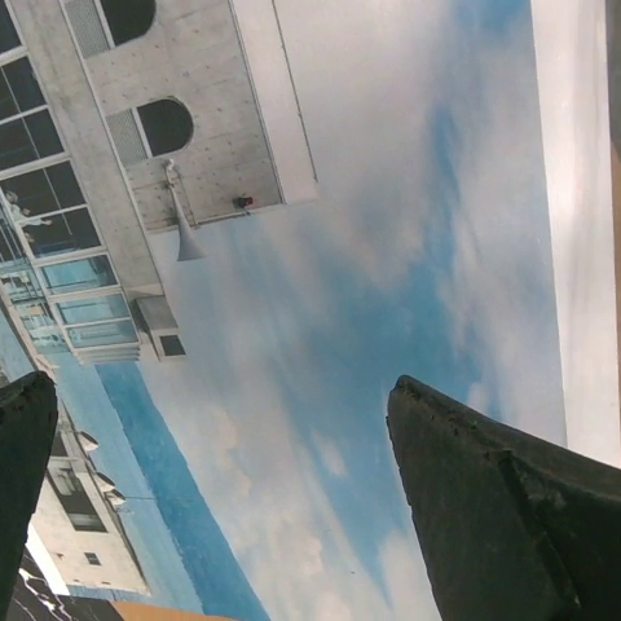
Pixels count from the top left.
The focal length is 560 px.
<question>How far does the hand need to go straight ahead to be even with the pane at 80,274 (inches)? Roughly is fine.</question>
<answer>About 3 in.</answer>
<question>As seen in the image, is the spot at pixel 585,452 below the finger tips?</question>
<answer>Yes.</answer>
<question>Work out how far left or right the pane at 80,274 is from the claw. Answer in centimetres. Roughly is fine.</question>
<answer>That's 6 cm left.</answer>
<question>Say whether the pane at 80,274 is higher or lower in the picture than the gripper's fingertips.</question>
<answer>In the picture, the pane at 80,274 appears higher than the gripper's fingertips.</answer>
